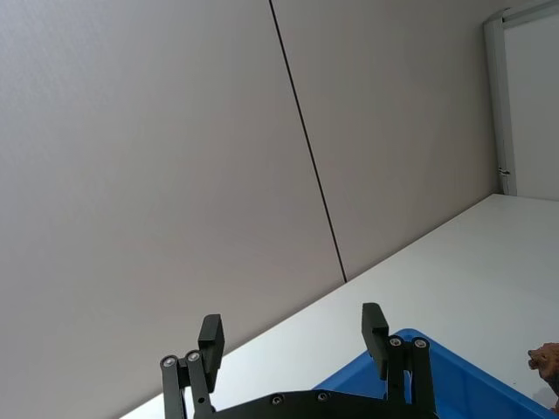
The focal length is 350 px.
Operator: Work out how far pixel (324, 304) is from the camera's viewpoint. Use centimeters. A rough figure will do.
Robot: 56
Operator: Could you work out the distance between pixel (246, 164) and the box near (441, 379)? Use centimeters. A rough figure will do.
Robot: 35
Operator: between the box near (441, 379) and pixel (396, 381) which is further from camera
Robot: box near (441, 379)
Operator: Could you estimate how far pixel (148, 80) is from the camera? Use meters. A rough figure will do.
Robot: 0.42
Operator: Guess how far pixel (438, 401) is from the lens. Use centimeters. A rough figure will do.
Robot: 34
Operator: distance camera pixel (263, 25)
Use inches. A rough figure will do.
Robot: 19
